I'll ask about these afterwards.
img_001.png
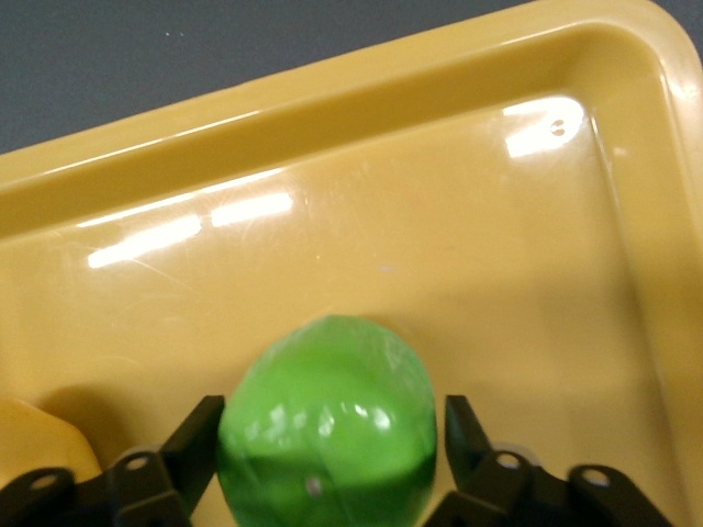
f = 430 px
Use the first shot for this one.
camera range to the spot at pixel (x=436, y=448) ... 0.128 meters
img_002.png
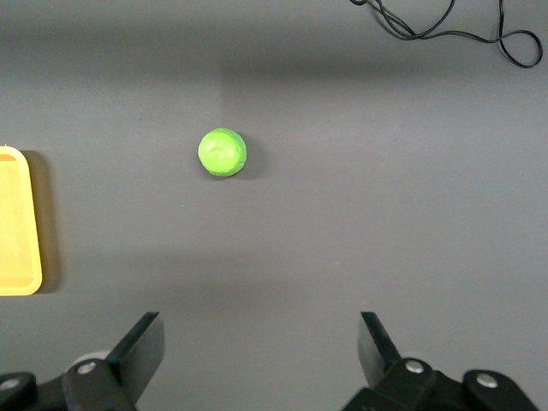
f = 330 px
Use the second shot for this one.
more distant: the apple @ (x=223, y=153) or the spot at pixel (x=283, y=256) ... the spot at pixel (x=283, y=256)
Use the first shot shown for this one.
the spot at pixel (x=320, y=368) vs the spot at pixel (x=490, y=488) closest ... the spot at pixel (x=490, y=488)
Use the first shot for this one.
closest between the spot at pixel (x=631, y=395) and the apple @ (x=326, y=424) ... the apple @ (x=326, y=424)
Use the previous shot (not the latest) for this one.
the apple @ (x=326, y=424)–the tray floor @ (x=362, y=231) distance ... 0.083 meters
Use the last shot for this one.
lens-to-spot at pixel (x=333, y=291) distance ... 0.595 meters
